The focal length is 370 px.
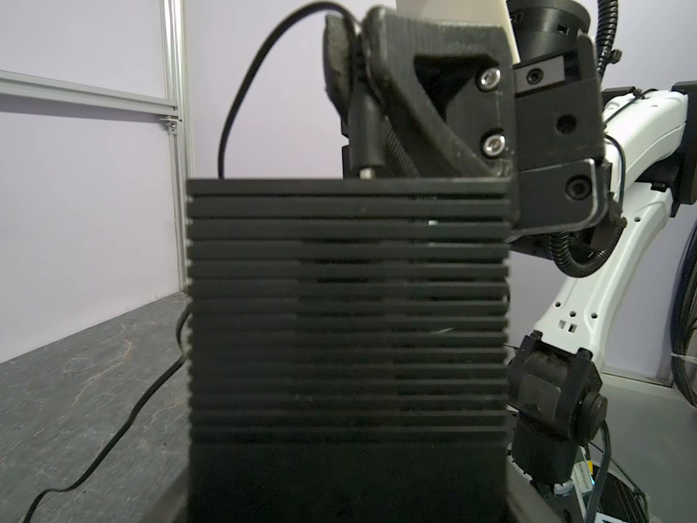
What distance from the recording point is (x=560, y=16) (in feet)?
0.637

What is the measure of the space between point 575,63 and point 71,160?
2.565ft

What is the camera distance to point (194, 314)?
0.068 m

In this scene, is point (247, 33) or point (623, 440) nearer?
point (623, 440)

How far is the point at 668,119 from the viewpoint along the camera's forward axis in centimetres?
35.7

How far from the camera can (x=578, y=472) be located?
0.421 m

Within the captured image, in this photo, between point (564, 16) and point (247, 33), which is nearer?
point (564, 16)

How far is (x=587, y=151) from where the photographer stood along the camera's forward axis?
0.129 m

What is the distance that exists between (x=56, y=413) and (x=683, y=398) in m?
0.909

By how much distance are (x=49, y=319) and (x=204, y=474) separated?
0.764 metres

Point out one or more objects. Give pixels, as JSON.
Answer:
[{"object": "black ribbed switch box", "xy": [346, 341]}]

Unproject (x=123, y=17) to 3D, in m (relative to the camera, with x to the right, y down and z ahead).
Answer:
(-0.428, -0.433, 0.698)

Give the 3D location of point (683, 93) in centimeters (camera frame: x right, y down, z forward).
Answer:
(32.4, -15.1, 36.6)

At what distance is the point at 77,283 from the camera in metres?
0.684

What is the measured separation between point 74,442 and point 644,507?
0.631m

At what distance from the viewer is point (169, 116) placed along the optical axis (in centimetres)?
81.9

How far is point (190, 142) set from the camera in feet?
2.832

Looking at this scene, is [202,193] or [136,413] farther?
[136,413]
